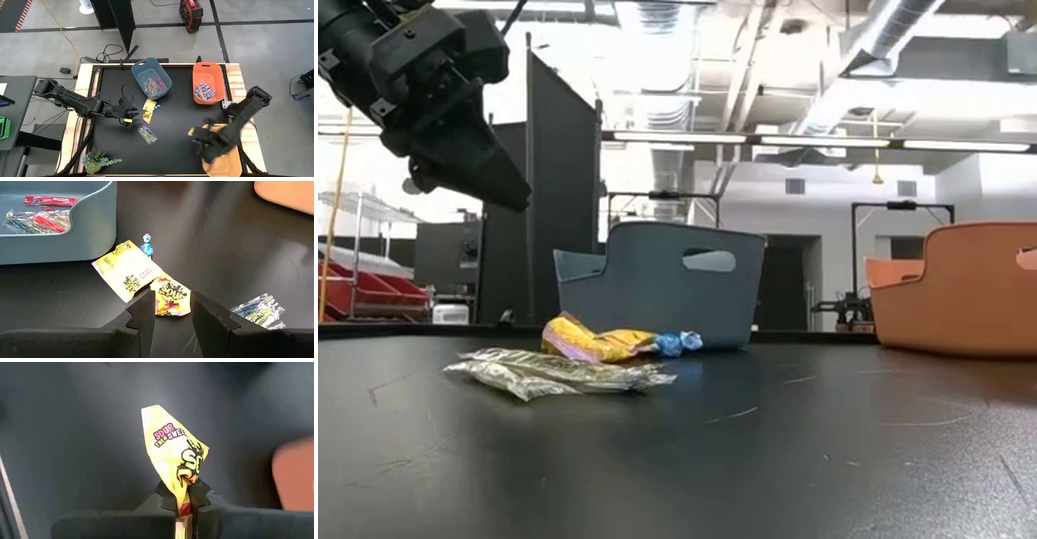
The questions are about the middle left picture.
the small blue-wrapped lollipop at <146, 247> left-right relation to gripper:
left
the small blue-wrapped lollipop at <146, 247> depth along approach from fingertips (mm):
157
